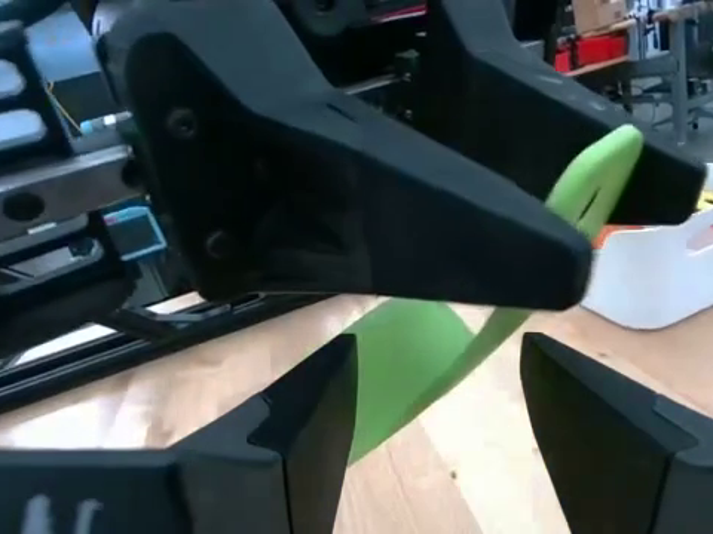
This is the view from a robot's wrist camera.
**Question:** Calculate the distance from the surface at x=378, y=126 to the surface at x=251, y=239.
**Answer:** 41 mm.

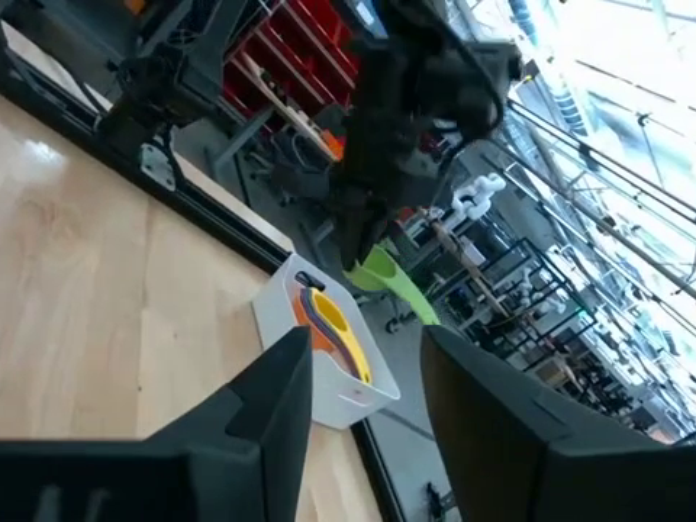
**Question:** Calculate the distance from the surface at x=502, y=209 to the surface at x=434, y=96.
**Answer:** 5219 mm.

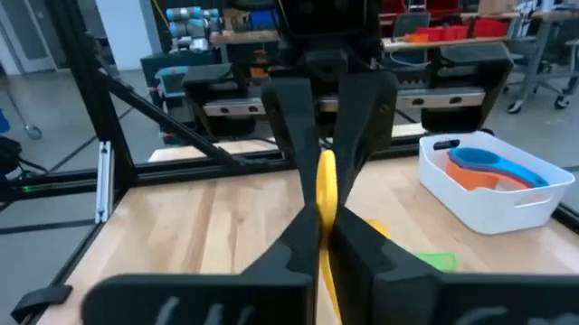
**Question:** Calculate the distance from the surface at x=95, y=93 to the surface at x=302, y=214.
**Answer:** 542 mm.

